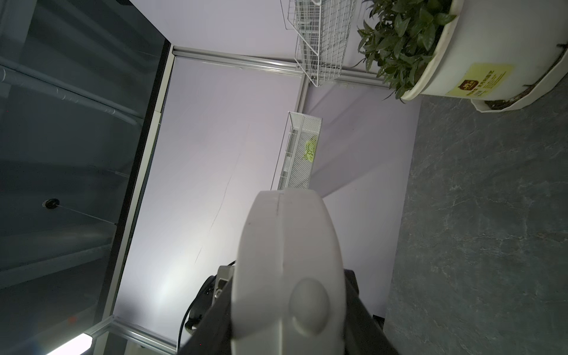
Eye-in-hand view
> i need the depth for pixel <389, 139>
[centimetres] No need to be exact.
65 cm.
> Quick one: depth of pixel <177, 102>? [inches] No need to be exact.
32 in.
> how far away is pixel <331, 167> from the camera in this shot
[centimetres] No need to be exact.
67 cm.
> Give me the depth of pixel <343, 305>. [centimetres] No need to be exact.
7 cm.
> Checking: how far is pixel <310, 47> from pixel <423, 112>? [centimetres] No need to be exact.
37 cm.
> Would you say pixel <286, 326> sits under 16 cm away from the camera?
Yes.
